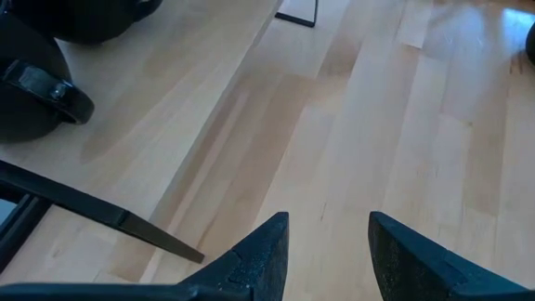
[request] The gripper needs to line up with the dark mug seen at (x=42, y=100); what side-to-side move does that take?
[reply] Around 0.176m to the left.
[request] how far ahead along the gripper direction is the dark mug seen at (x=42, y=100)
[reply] The dark mug seen at (x=42, y=100) is 0.098m ahead.
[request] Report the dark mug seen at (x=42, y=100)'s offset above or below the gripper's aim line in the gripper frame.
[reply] Moving 0.032m up aligns it.
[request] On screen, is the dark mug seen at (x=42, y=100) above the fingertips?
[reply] Yes.
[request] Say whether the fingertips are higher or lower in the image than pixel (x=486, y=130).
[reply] In the image, the fingertips appear lower than pixel (x=486, y=130).
